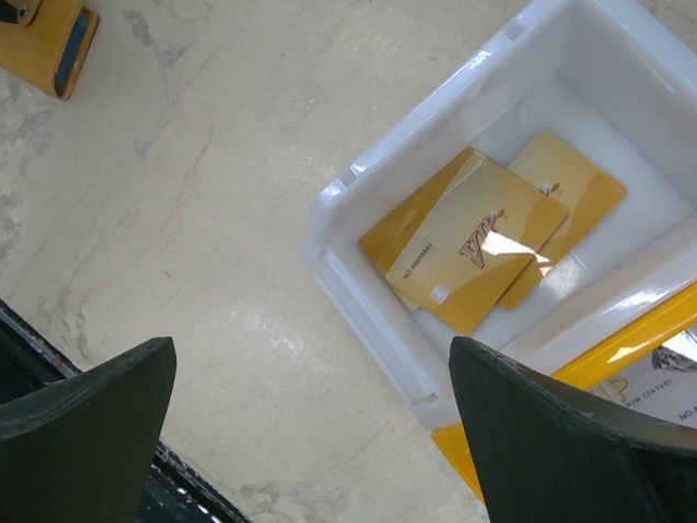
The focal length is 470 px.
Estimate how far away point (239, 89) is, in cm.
32.4
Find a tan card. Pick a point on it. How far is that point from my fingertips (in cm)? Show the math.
Where the fingertips would meet: pixel (309, 352), depth ≈ 14.8 cm
Tan card: pixel (491, 220), depth ≈ 25.8 cm
Forward = object depth − fingertip depth = 25.8 − 14.8 = 11.0 cm
Right of the fingertips ≈ 9.8 cm
Down from the fingertips ≈ -5.2 cm
Distance = √(forward² + right² + down²) = √(11.0² + 9.8² + (-5.2)²) = 15.6 cm
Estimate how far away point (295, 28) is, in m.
0.310
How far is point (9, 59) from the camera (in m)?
0.384
